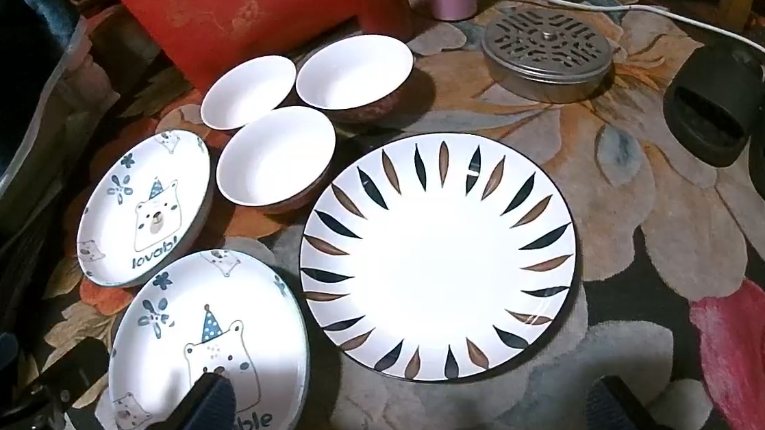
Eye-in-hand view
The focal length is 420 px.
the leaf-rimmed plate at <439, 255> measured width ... 20.5 centimeters.
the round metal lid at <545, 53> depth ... 36.4 centimeters.
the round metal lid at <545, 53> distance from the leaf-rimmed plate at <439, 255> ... 23.5 centimeters.
